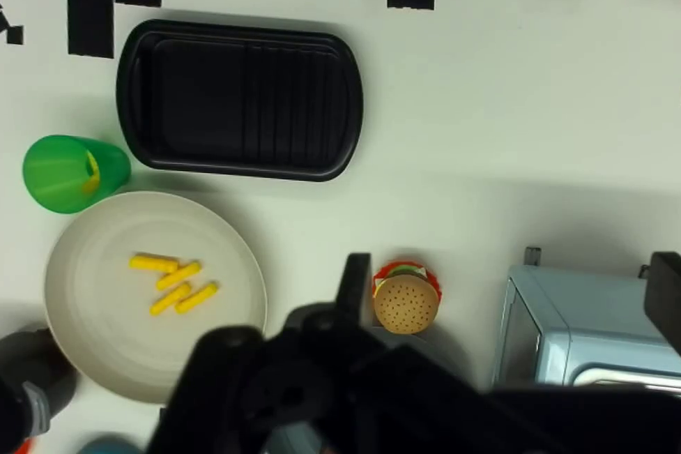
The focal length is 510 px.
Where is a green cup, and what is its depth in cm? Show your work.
Pixel: (53, 175)
Opposite edges: (72, 213), (80, 137)
Apparent size = sqrt((80 - 72)^2 + (213 - 137)^2) = 76 px
True size ≈ 8.0 cm
Distance = focal length * true size / apparent size = 510 * 8.0 / 76 = 53.7 cm
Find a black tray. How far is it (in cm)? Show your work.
Pixel: (204, 105)
Opposite edges: (115, 91), (363, 111)
Apparent size = sqrt((363 - 115)^2 + (111 - 91)^2) = 249 px
True size ≈ 25.9 cm
Distance = focal length * true size / apparent size = 510 * 25.9 / 249 = 53.0 cm
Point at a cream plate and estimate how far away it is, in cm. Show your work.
Pixel: (99, 349)
Opposite edges: (62, 351), (234, 228)
Apparent size = sqrt((234 - 62)^2 + (351 - 228)^2) = 211 px
True size ≈ 23.1 cm
Distance = focal length * true size / apparent size = 510 * 23.1 / 211 = 55.8 cm
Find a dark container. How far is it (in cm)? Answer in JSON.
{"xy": [1, 392], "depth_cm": 51.3}
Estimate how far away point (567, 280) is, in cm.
52.0
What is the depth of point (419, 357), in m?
0.096
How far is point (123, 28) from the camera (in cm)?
55.3
